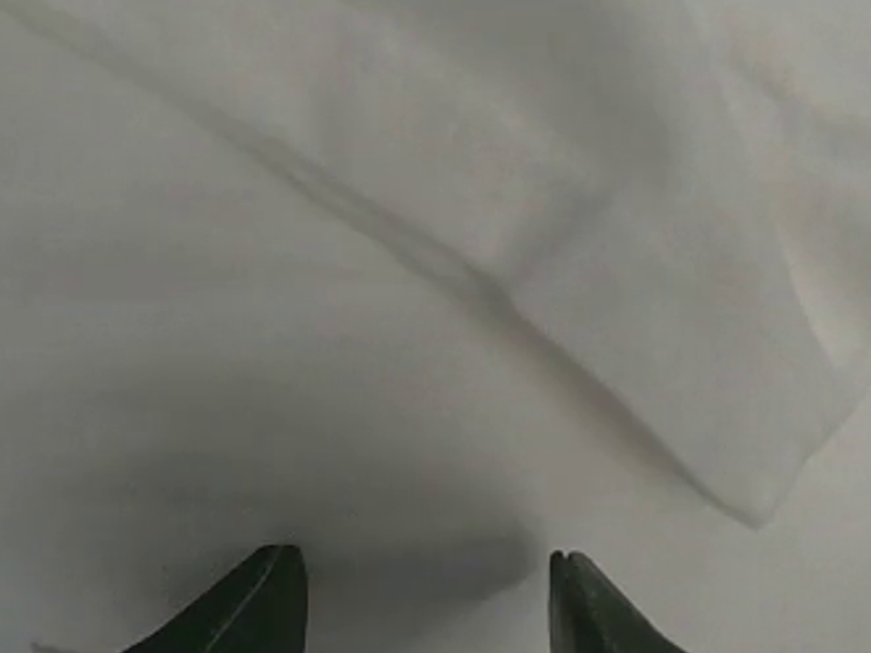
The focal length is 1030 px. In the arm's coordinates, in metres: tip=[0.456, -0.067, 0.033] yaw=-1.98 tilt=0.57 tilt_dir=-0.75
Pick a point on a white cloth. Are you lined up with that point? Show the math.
White cloth: pixel (411, 156)
Where the gripper would land: (404, 515)
Offset right in the image ≈ 0.002 m
Offset up in the image ≈ 0.056 m
Image right, in the arm's axes = (cos(yaw), sin(yaw)) = (cos(-1.98), sin(-1.98)) = (-0.398, -0.917)
Image up, in the arm's axes = (-sin(yaw), cos(yaw)) = (0.917, -0.398)
Move = offset right * image right + offset up * image up = 0.002 * (-0.398, -0.917) + 0.056 * (0.917, -0.398) = (0.051, -0.024) m
Target = tip + move = (0.456, -0.067) + (0.051, -0.024) = (0.507, -0.091) m
Length of the move = sqrt(0.051^2 + (-0.024)^2) = 0.056 m
Lined up (within 0.02 m)? 0.056 >= 0.02, so no
